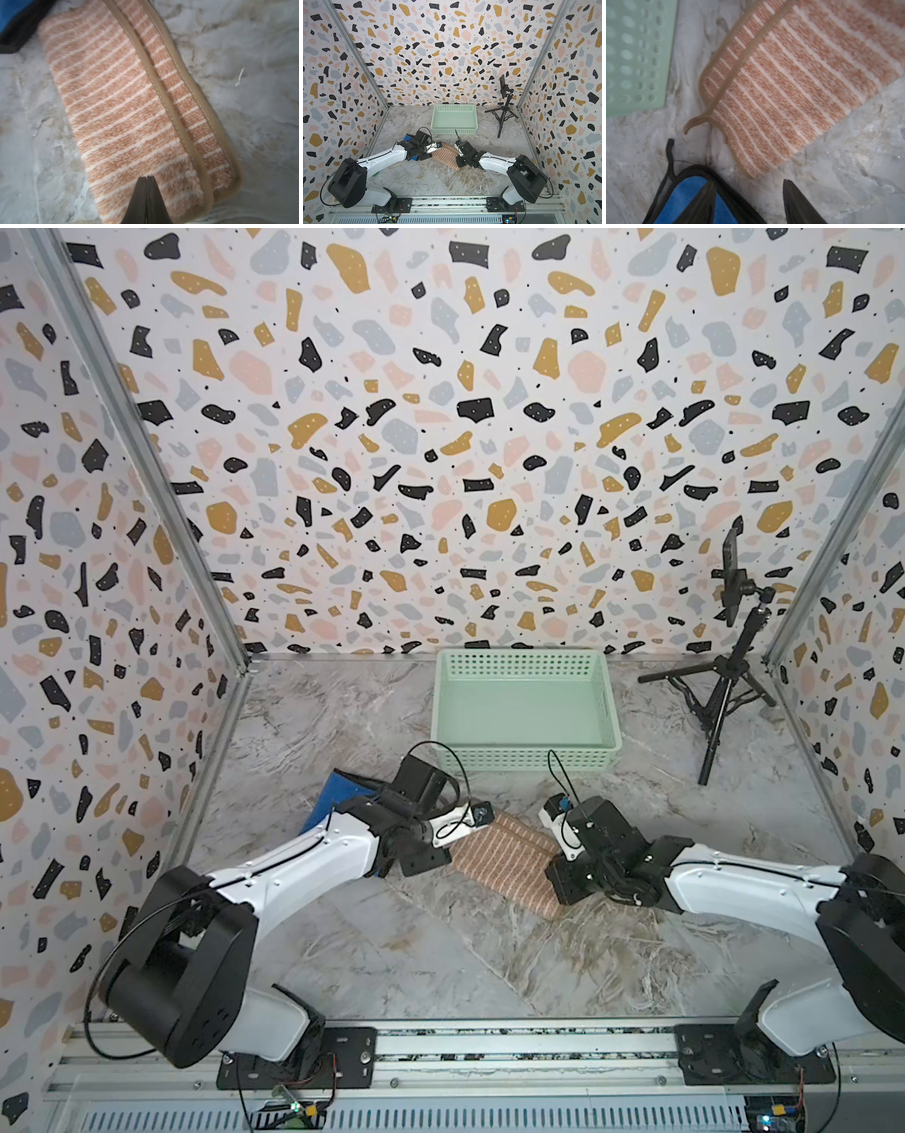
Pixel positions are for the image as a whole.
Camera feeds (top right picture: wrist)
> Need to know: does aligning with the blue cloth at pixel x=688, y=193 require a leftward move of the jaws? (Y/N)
Y.
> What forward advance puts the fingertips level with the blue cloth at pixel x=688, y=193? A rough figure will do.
Roughly 0.04 metres.
